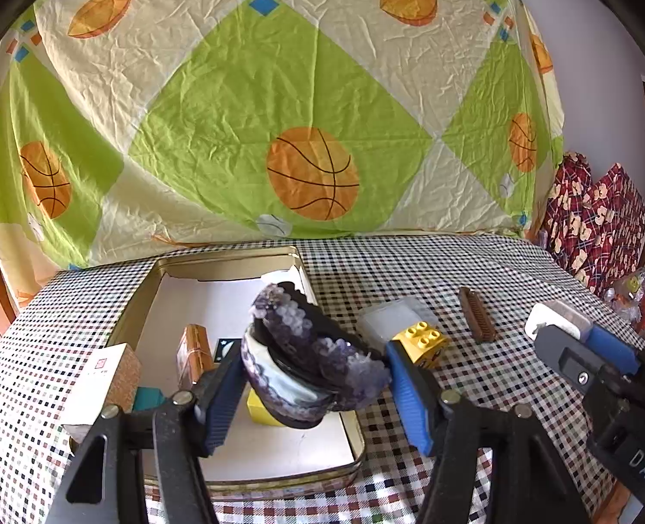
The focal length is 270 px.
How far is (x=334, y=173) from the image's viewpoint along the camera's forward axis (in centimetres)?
42.2

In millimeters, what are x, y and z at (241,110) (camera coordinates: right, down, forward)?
(-119, -231, 338)

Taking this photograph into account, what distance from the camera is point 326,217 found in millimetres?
456

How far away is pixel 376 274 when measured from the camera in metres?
0.39

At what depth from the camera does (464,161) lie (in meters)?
0.47

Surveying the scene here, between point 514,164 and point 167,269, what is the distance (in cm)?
76.5

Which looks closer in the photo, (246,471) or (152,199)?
(246,471)

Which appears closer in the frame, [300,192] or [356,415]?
[356,415]

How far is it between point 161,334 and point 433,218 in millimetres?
523

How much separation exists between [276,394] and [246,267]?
0.944 feet

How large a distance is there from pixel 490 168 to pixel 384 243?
1.054 feet

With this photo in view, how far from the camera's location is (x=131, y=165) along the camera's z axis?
336 mm

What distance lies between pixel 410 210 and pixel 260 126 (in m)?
0.32

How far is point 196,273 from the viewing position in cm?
34.1

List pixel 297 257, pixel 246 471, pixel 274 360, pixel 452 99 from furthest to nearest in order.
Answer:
pixel 452 99
pixel 297 257
pixel 246 471
pixel 274 360

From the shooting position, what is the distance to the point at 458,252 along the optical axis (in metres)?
0.48

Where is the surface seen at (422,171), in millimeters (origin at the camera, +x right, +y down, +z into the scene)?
(191, -174, 460)

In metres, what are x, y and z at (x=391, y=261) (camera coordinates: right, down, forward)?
(0.114, -0.002, 0.432)

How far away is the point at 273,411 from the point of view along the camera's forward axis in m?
0.09

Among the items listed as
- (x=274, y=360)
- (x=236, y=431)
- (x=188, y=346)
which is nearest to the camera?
(x=274, y=360)

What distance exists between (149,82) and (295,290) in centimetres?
41.2

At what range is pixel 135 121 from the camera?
11.53 inches

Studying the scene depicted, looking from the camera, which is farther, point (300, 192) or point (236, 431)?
point (300, 192)
